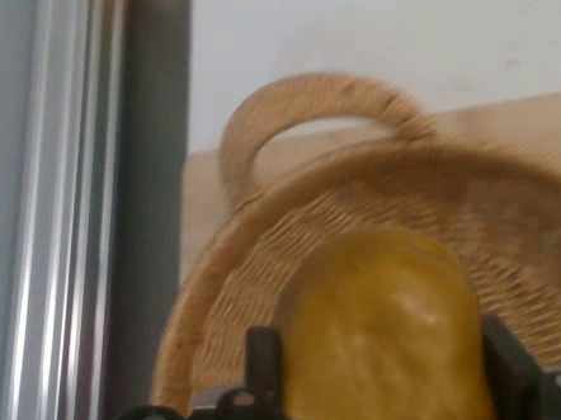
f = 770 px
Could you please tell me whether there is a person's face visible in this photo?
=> No, there isn't.
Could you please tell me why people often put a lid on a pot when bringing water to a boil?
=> A lid traps heat and steam, so the water boils faster and less energy is used.
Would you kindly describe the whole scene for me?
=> A rounded, yellow-orange object is in the foreground, with dark gripper parts on either side of it. Behind it is a tan woven basket with a curved handle, resting on a light brown surface. A white area is visible at the top, and shiny metallic strips run along the left side.
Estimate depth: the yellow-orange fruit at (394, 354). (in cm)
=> about 16.0 cm
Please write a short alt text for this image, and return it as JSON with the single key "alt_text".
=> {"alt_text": "A rounded yellow-orange object between dark gripper parts, in front of a tan woven basket with a curved handle."}
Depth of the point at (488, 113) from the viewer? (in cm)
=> about 42.2 cm
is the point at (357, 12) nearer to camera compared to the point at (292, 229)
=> no
